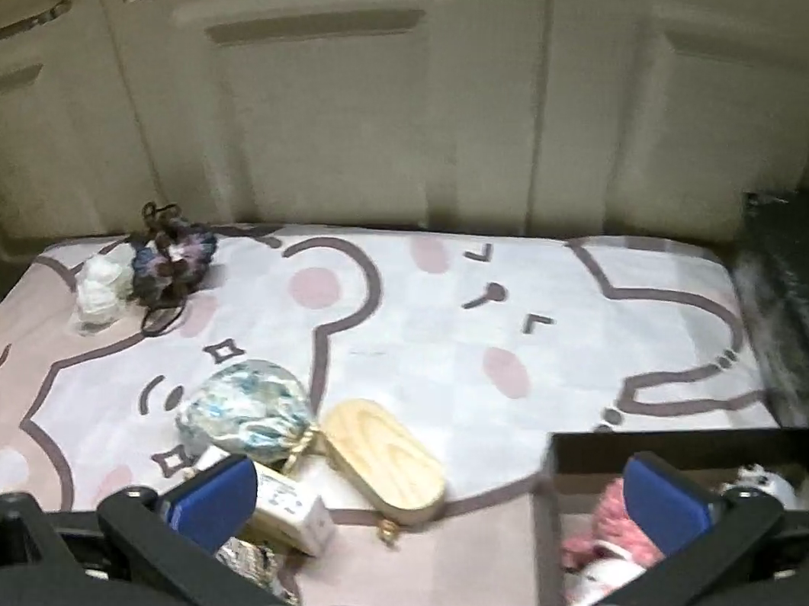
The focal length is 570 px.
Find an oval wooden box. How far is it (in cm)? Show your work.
Pixel: (388, 461)
Edges: (356, 488), (411, 433)
Span in pixels = sqrt((411 - 356)**2 + (488 - 433)**2) = 78 px
Physical span ~ 4.9 cm
Depth = focal length * physical span / span in pixels = 570 * 4.9 / 78 = 35.8 cm
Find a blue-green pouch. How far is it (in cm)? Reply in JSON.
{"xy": [245, 408], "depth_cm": 35.5}
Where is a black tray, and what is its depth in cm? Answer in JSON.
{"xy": [693, 446], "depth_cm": 31.3}
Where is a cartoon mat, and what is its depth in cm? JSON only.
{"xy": [434, 309], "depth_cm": 45.5}
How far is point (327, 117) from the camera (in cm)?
43.7
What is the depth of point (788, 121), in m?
0.403
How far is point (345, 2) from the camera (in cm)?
36.1
